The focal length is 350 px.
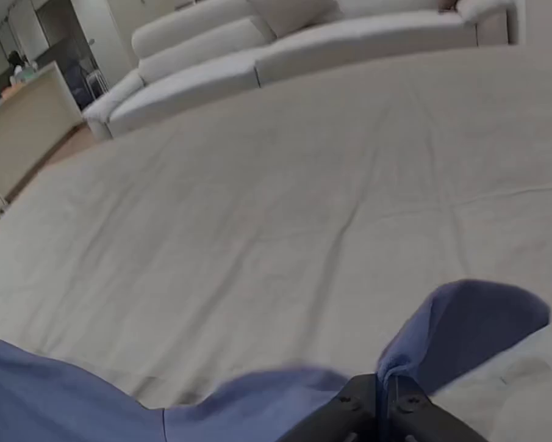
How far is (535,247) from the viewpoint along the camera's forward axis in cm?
25.0

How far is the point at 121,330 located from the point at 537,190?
504 millimetres

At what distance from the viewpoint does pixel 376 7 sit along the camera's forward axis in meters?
1.768

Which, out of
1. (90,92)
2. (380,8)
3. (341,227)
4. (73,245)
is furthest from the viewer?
(90,92)

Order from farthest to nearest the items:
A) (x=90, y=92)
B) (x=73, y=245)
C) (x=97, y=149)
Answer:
(x=90, y=92), (x=97, y=149), (x=73, y=245)

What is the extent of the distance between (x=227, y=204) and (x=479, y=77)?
0.501 meters

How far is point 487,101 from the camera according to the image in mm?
462

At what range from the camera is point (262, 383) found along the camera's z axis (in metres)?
0.240

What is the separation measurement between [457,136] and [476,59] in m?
0.353

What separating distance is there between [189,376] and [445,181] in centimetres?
34.2

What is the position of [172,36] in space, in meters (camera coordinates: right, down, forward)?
(-0.837, -1.326, 2.322)

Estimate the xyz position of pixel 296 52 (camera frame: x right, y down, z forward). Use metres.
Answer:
(0.066, -0.866, 1.674)

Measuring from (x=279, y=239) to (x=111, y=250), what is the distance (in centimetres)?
30.2

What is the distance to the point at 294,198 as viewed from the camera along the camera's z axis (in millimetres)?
441

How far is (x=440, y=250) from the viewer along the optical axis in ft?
0.969

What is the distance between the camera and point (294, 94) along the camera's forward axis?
0.740 m

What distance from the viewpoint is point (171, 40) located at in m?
2.343

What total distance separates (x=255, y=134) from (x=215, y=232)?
0.859 feet

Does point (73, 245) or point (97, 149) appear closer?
point (73, 245)

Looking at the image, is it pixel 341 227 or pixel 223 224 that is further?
pixel 223 224

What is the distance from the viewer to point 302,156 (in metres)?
0.511

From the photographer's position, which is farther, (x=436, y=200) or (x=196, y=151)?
(x=196, y=151)

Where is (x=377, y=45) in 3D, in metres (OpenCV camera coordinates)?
(0.446, -0.864, 1.509)
